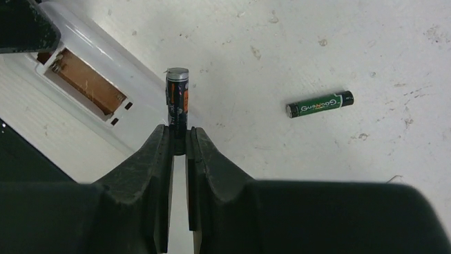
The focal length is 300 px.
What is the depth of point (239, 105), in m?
0.206
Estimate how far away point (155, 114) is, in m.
0.190
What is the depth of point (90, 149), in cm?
21.2
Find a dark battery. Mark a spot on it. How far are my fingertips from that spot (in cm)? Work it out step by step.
Where the fingertips would meet: pixel (179, 130), depth ≈ 14.9 cm
Dark battery: pixel (177, 73), depth ≈ 13.3 cm
Ahead = object depth − fingertip depth = 13.3 − 14.9 = -1.6 cm
Right of the fingertips ≈ 0.0 cm
Down from the fingertips ≈ -2.7 cm
Total distance = √(ahead² + right² + down²) = √((-1.6)² + 0.0² + (-2.7)²) = 3.1 cm
